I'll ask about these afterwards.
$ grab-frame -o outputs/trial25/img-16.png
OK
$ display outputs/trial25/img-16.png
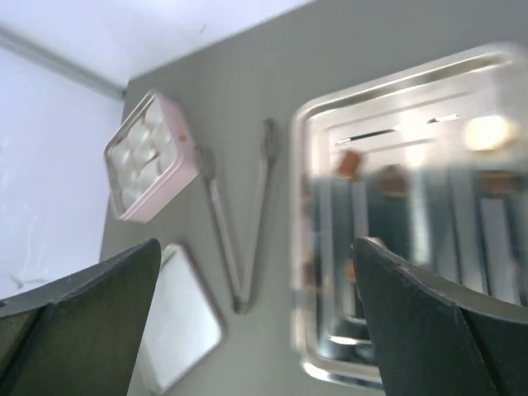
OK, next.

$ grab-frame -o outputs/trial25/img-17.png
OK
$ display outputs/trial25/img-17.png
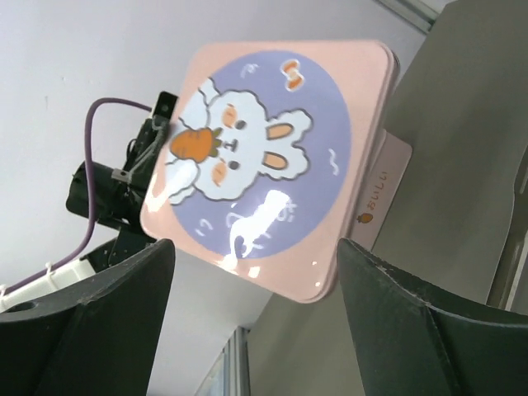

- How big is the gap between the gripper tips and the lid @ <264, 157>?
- The gap is 105 millimeters.
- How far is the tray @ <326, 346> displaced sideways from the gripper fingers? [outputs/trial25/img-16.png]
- Best guess: 77 millimeters to the right.
